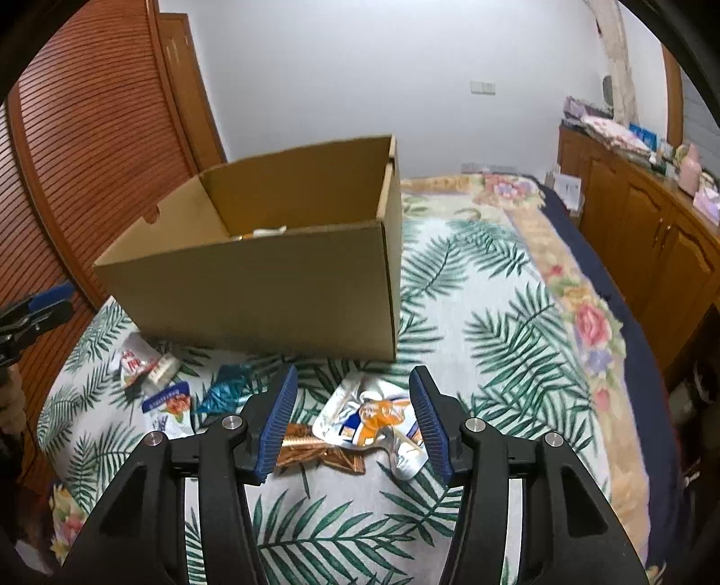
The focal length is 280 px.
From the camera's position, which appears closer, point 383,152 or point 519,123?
point 383,152

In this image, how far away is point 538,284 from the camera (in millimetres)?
244

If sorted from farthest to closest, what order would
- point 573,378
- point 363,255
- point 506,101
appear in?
point 506,101
point 573,378
point 363,255

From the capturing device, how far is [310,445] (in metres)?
0.157

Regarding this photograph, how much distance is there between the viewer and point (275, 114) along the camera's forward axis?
5.342 ft

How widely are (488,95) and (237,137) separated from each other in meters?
1.861

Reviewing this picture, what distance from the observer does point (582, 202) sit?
47.87 inches

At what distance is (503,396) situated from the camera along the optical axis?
174 mm

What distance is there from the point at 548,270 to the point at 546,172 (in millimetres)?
1574

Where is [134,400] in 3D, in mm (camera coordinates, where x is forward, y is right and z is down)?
(215, -234, 110)

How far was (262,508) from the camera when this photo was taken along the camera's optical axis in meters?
0.141

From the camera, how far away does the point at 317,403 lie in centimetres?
19.9

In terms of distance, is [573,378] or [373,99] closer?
[573,378]

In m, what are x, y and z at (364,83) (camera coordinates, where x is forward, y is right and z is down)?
(1.411, 0.081, -1.399)

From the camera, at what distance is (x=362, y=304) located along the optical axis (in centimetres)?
17.2

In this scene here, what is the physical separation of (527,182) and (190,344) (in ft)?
4.307

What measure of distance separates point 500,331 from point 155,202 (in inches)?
44.88
